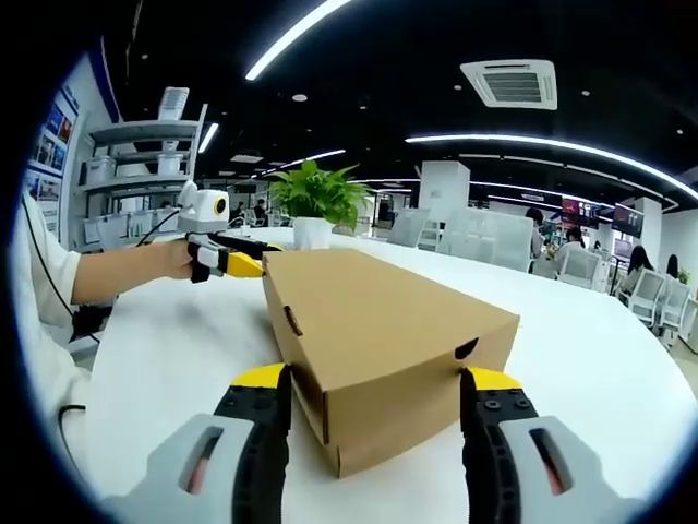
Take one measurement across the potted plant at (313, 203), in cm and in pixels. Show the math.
Real size ≈ 26.3 cm
Edges: (290, 215), (357, 183)
Size in the image = √((357 − 290)² + (215 − 183)²) = 74 px
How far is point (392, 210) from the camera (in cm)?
507.6
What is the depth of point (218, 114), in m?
2.667
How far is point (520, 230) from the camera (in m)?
0.872
